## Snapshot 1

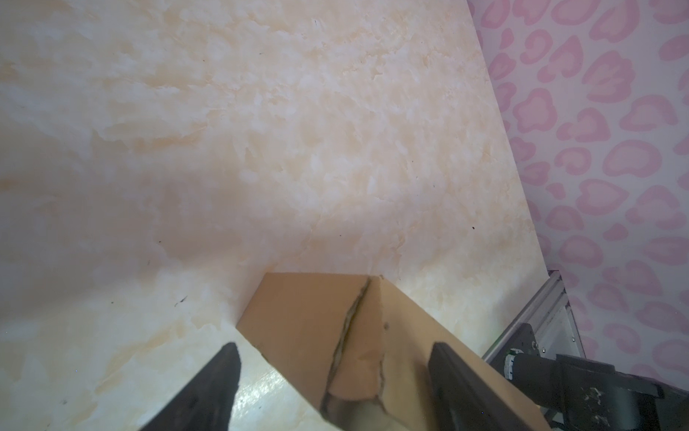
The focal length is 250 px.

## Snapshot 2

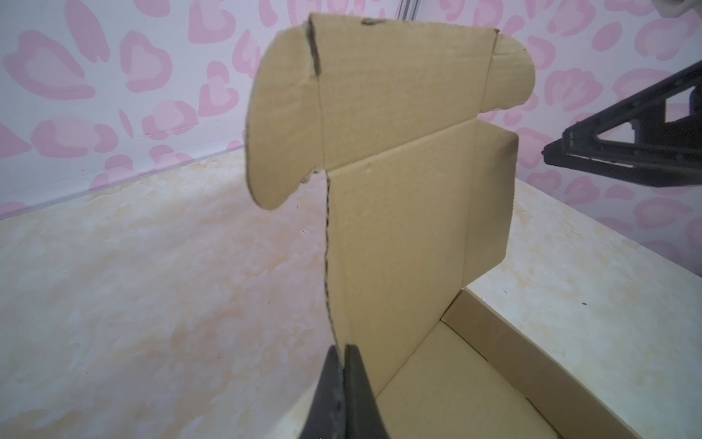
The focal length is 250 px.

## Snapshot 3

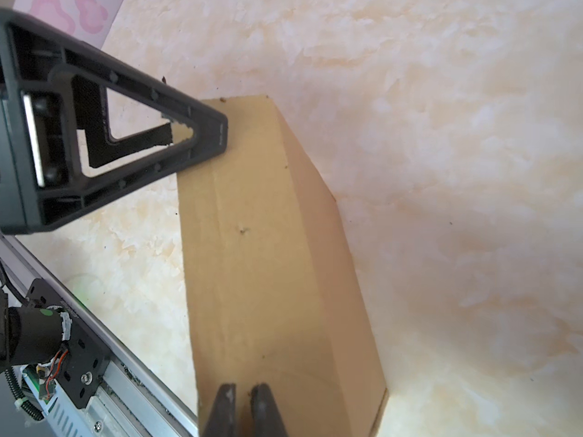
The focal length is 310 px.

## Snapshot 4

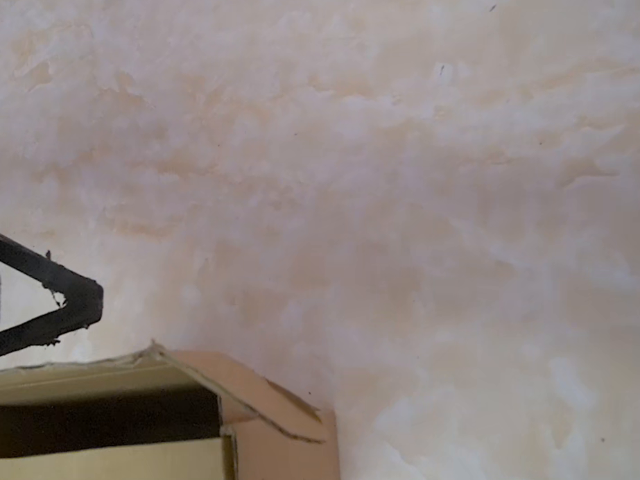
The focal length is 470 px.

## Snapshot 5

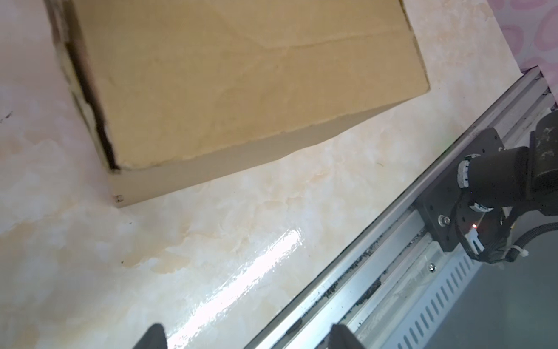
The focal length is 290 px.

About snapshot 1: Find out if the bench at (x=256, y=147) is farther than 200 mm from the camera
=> Yes.
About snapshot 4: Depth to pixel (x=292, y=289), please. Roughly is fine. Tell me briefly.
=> Depth: 309 mm.
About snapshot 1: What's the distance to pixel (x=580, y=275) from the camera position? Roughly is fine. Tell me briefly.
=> 597 mm or so.
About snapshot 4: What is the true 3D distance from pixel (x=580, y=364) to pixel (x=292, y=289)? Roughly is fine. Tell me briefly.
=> Estimated: 157 mm.
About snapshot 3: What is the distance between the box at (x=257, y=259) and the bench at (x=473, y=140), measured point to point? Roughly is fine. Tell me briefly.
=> About 223 mm, straight-line.
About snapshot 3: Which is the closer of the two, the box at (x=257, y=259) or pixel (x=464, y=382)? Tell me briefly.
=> It's the box at (x=257, y=259).
